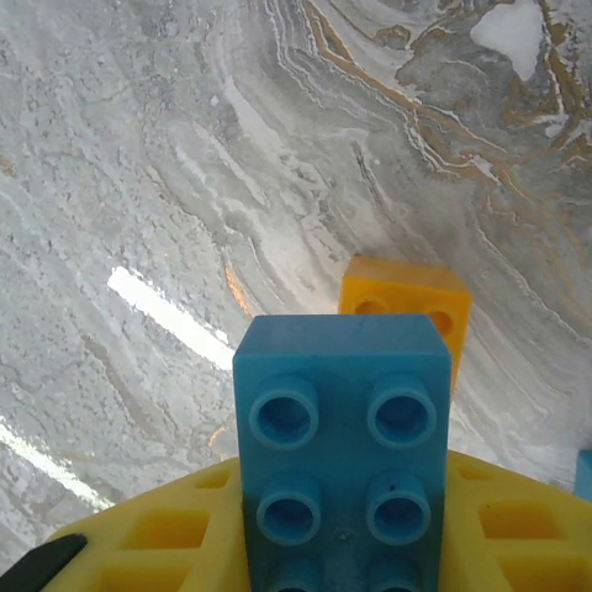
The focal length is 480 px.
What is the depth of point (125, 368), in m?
0.170
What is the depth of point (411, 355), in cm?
7.3
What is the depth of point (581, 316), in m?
0.151
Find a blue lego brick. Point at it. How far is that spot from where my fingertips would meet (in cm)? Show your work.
Where the fingertips would meet: pixel (341, 478), depth ≈ 9.3 cm
Blue lego brick: pixel (343, 394), depth ≈ 7.3 cm
Forward = object depth - fingertip depth = 7.3 - 9.3 = -2.0 cm
Right of the fingertips ≈ 0.0 cm
Down from the fingertips ≈ -2.1 cm
Total distance = √(forward² + right² + down²) = √((-2.0)² + 0.0² + (-2.1)²) = 2.9 cm
